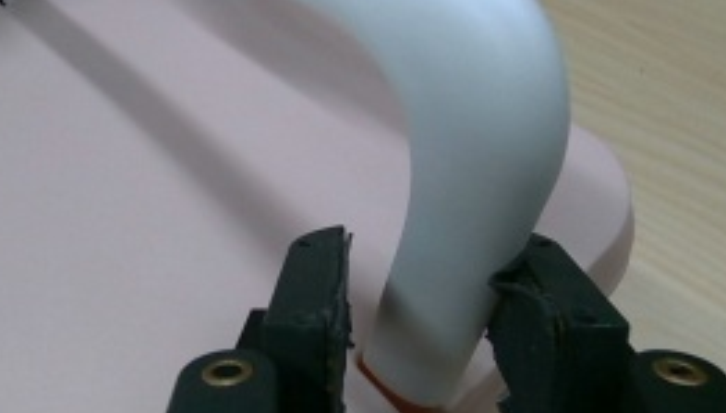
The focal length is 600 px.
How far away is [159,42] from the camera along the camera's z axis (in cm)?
19.9

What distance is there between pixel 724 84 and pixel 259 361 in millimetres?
356

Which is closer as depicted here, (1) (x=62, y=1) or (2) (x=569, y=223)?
(2) (x=569, y=223)

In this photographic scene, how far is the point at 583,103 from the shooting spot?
34.5 cm

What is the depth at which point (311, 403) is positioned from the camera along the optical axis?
7.1cm

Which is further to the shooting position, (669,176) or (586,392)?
(669,176)

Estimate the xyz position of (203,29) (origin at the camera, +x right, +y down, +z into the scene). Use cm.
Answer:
(-5.2, -5.8, 20.1)

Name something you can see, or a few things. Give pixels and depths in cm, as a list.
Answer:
- lid (101, 209): 16.5 cm
- handle (475, 184): 7.4 cm

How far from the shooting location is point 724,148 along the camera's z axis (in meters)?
0.32

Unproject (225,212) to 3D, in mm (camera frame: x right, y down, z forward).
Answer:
(-36, 2, 158)

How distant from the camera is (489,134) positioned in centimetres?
7.1

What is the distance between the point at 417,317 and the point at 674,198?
10.28 inches

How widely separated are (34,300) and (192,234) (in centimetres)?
4.1

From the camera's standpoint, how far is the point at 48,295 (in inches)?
5.75

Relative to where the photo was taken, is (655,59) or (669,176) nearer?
(669,176)

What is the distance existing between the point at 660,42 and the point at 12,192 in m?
0.35

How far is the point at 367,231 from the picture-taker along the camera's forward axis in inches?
5.61

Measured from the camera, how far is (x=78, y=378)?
4.94 inches
